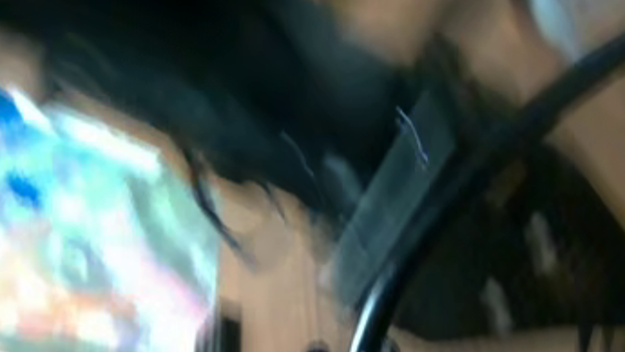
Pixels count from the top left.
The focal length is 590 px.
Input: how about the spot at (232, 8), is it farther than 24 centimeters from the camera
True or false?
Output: False.
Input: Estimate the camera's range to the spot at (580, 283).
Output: 15.2 centimeters.
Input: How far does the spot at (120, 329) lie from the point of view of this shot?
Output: 110.8 centimeters.
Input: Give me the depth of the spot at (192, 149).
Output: 16.7 centimeters.
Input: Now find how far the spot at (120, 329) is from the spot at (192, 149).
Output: 103.8 centimeters.
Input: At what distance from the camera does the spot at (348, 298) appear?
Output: 15.1 centimeters.
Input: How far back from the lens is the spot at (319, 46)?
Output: 16.0 centimeters.
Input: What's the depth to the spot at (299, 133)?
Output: 15.9 centimeters.
